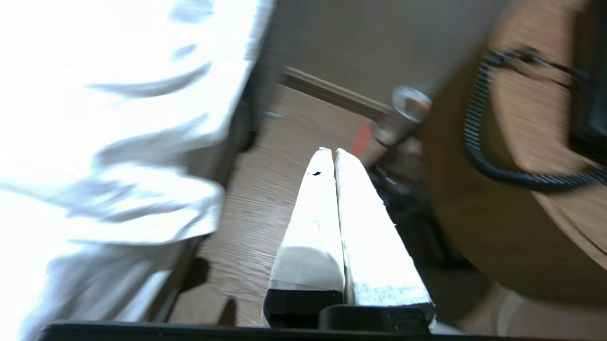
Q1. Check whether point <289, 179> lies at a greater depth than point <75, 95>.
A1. yep

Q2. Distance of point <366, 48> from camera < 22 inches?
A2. nope

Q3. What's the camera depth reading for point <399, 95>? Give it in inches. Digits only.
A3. 32.4

